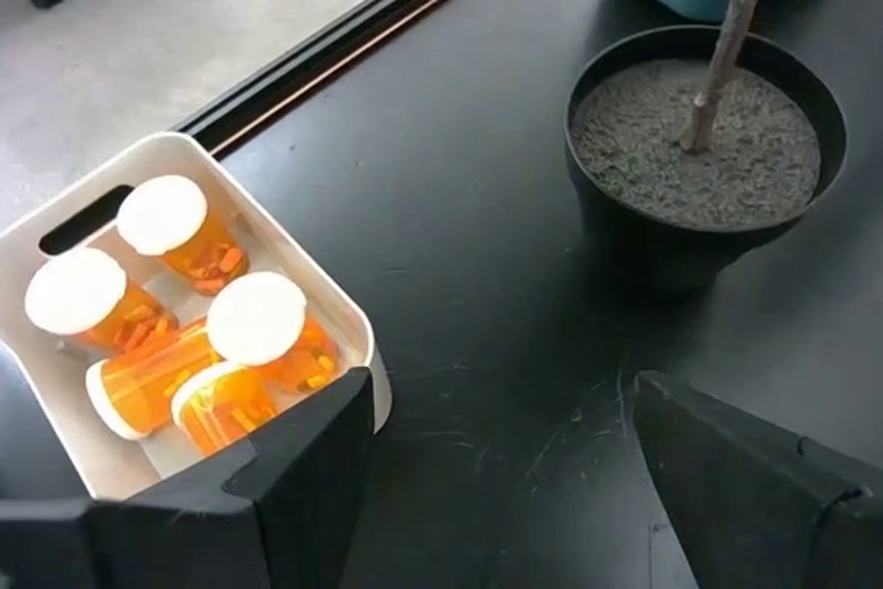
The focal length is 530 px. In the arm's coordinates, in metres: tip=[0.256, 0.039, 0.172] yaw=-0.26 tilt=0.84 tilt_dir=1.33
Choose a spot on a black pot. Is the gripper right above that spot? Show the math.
Black pot: at (700, 156)
Spot straight below the gripper: (491, 504)
Gap right in the image ≈ 0.100 m
Gap up in the image ≈ 0.138 m
Image right, in the arm's axes = (cos(yaw), sin(yaw)) = (cos(-0.26), sin(-0.26)) = (0.966, -0.257)
Image up, in the arm's axes = (-sin(yaw), cos(yaw)) = (0.257, 0.966)
Move = gap right · image right + gap up · image up = 0.100 · (0.966, -0.257) + 0.138 · (0.257, 0.966) = (0.132, 0.108) m
Goal = tip + move = (0.256, 0.039) + (0.132, 0.108) = (0.388, 0.147) m
Length of the move = √(0.132² + 0.108²) = 0.171 m
Lined up (within 0.02 m)? 0.171 ≥ 0.02, so no
